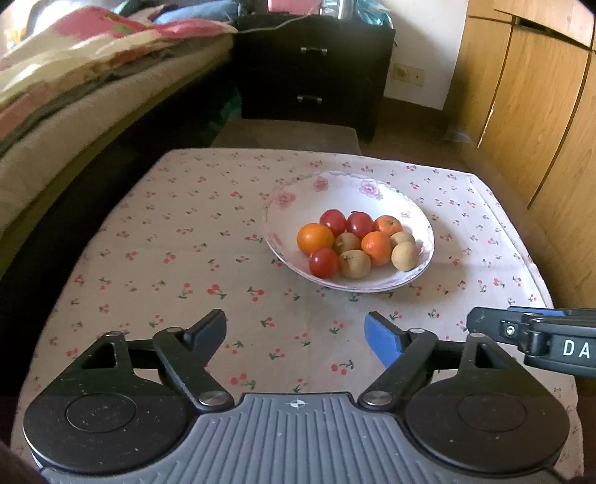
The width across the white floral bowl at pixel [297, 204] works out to 18.1cm.
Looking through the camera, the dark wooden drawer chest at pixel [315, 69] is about 86.3cm away.
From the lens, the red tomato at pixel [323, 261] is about 24.6cm away.
